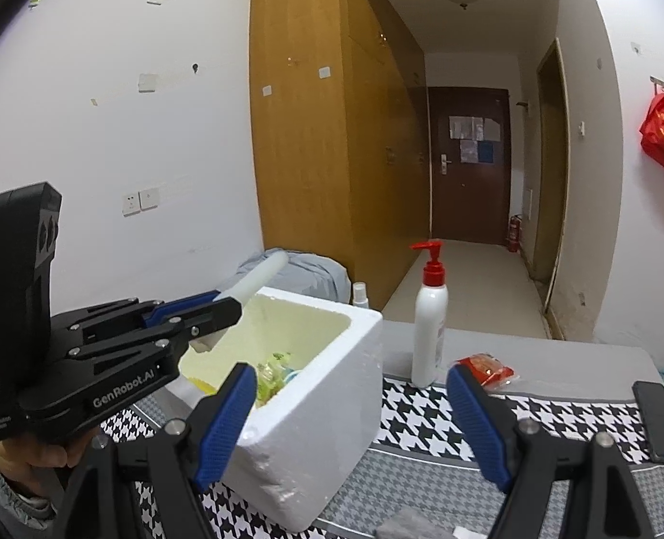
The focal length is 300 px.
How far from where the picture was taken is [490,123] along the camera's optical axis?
2.902m

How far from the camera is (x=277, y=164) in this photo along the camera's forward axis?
1.533 meters

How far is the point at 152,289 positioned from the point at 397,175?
1830mm

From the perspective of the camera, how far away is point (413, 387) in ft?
1.231

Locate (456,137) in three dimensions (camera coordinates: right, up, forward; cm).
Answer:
(152.0, 167.5, 317.3)

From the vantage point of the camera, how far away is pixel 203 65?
43.84 inches

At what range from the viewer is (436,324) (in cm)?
33.6

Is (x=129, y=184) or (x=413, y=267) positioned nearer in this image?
(x=129, y=184)

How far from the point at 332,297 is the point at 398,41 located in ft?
7.453

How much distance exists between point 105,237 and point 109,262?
3.93 inches

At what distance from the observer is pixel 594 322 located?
92.9 cm

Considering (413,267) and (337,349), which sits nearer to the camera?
(337,349)

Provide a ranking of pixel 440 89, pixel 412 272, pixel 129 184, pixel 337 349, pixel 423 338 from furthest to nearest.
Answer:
1. pixel 440 89
2. pixel 412 272
3. pixel 129 184
4. pixel 423 338
5. pixel 337 349

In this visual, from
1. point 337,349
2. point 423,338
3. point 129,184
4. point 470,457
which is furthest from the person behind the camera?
point 129,184

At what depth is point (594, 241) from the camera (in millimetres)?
1009

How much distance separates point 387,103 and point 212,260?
154.2 centimetres

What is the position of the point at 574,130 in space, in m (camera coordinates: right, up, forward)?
(1.437, 0.885, 1.169)

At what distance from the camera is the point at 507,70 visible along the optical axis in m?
2.519

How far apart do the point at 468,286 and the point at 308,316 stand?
2.374 meters

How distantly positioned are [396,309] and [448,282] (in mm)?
669

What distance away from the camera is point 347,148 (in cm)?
133.0

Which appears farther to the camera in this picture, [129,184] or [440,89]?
[440,89]

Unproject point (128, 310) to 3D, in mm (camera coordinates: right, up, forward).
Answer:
(-133, -24, 156)
